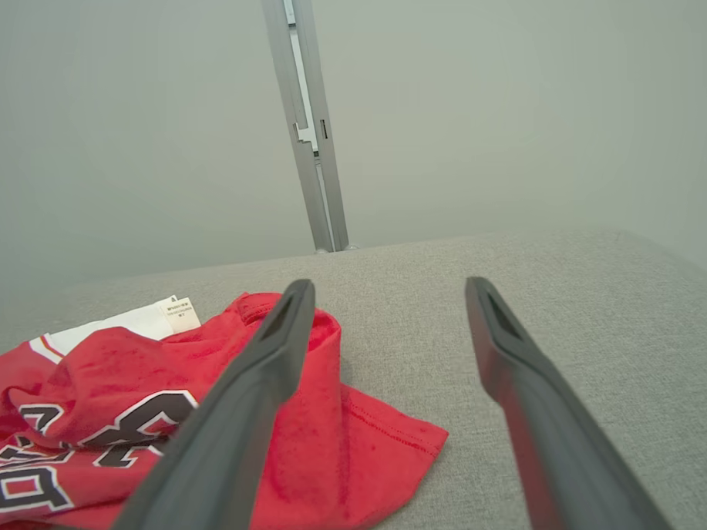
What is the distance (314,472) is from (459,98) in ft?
2.22

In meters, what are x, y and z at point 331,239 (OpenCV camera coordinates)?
(-0.045, -0.056, 0.827)

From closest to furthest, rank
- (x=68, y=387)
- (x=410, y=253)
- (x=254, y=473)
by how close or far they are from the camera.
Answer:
(x=254, y=473)
(x=68, y=387)
(x=410, y=253)

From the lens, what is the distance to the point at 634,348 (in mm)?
279

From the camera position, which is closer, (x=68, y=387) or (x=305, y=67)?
(x=68, y=387)

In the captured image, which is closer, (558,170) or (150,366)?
(150,366)

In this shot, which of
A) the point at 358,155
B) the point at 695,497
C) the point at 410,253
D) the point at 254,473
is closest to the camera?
the point at 254,473

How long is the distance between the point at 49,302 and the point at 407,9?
693mm

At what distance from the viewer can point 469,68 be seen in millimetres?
667

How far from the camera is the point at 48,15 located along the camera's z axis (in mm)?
644

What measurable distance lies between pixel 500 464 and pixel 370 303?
0.19 m

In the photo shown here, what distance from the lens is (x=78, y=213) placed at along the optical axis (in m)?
0.81

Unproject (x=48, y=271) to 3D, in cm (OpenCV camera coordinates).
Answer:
(-67.4, 1.5, 86.6)

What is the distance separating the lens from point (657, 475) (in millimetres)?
200

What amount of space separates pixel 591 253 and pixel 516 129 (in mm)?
389

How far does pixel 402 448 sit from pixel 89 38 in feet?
2.70

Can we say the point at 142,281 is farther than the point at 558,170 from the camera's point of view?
No

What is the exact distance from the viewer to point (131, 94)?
69.9 cm

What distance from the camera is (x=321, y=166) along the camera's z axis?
75.6 cm

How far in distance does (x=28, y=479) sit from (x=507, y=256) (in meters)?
0.44

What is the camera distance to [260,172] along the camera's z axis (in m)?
0.76

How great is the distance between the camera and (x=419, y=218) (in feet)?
2.62

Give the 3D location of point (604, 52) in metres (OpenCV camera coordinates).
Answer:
(0.456, -0.386, 0.644)
